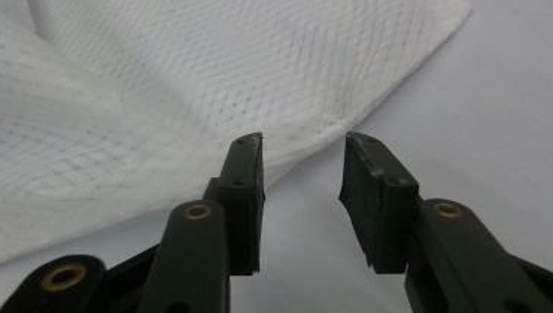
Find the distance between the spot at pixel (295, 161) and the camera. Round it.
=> approximately 14 cm
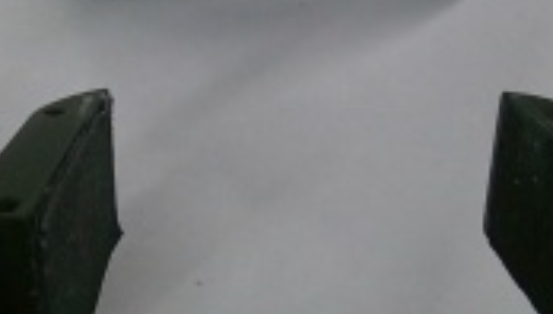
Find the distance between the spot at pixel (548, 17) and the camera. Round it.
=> approximately 21 cm
